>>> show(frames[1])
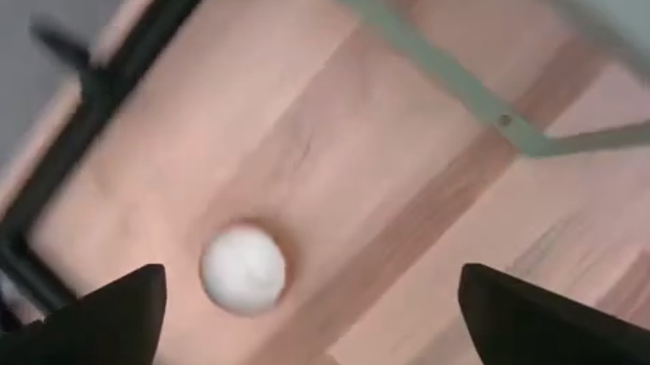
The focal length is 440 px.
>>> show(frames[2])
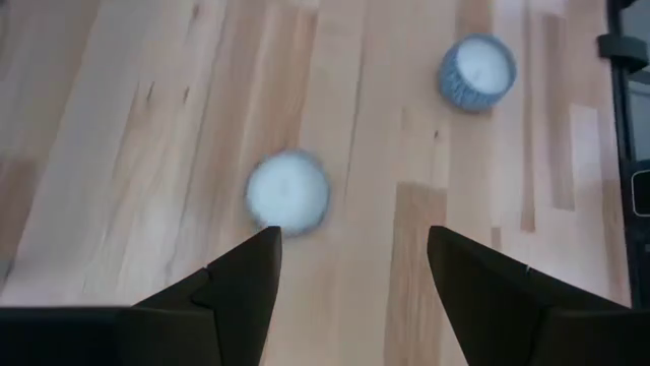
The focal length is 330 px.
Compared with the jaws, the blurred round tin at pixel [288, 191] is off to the left.
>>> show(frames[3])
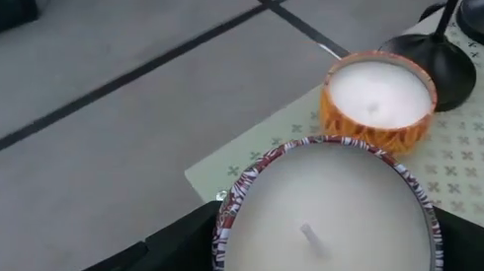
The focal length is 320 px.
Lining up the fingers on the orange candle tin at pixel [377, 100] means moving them 39mm right and 28mm up.
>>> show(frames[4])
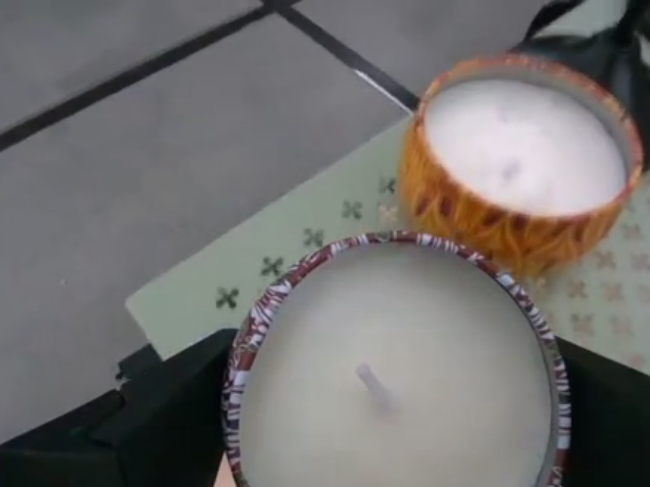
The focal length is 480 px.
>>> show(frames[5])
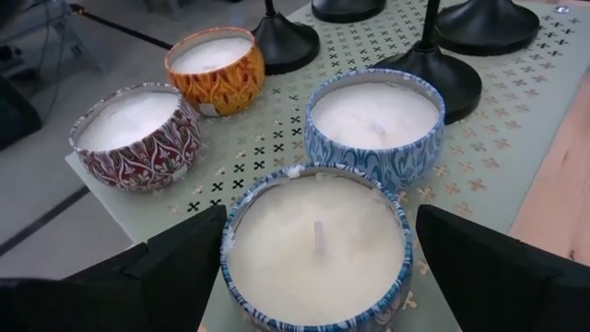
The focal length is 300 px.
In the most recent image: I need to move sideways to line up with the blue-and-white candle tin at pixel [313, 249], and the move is 4mm left.
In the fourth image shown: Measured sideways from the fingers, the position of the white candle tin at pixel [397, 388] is 1mm right.
